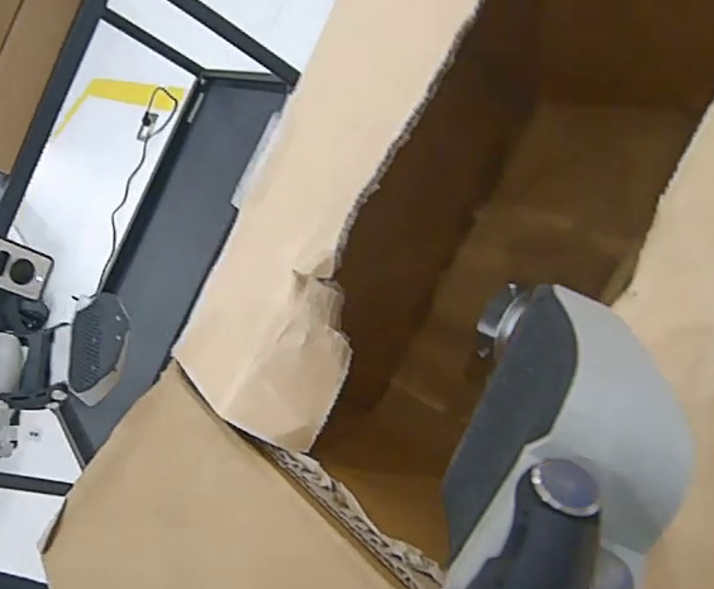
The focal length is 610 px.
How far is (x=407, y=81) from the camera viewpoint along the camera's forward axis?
0.763 feet

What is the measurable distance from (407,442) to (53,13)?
623mm

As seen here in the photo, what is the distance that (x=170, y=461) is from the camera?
27.5 centimetres

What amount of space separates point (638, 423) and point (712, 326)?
7.6 centimetres

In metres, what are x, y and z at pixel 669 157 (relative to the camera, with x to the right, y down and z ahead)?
(0.158, -0.069, 0.337)

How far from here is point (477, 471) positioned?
9.7 centimetres

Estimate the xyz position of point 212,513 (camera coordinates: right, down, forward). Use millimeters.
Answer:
(-58, 89, 246)

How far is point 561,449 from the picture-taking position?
88mm

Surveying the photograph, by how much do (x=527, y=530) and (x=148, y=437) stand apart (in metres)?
0.246

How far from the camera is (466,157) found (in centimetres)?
38.1

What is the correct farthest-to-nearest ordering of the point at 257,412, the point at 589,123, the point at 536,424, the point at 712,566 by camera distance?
the point at 589,123
the point at 257,412
the point at 712,566
the point at 536,424

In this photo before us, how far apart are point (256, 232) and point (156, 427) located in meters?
0.107

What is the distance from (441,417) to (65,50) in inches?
23.59

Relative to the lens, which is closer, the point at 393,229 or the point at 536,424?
the point at 536,424

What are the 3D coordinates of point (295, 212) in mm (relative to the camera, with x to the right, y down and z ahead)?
(-25, -33, 259)

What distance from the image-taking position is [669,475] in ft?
0.295

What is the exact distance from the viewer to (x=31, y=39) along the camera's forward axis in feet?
2.110

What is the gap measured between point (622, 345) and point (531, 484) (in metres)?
0.025

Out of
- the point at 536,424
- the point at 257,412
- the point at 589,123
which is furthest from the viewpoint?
the point at 589,123

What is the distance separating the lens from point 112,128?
2.112m

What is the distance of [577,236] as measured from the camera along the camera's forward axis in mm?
360

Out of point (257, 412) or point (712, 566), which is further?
point (257, 412)
